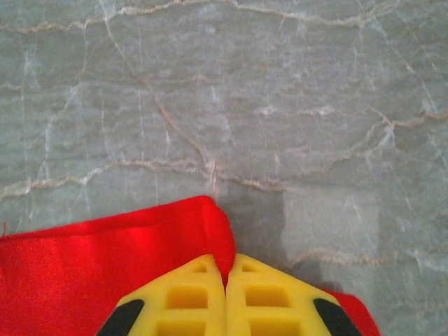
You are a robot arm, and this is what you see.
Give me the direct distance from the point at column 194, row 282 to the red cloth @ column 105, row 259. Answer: ~4.5 centimetres
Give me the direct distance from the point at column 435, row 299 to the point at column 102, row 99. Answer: ~14.3 centimetres
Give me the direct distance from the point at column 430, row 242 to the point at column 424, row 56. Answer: ~7.1 centimetres
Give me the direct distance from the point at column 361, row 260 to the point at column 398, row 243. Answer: ~1.5 centimetres
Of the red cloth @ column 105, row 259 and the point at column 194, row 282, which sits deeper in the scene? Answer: the red cloth @ column 105, row 259
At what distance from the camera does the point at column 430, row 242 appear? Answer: ~9.6 centimetres
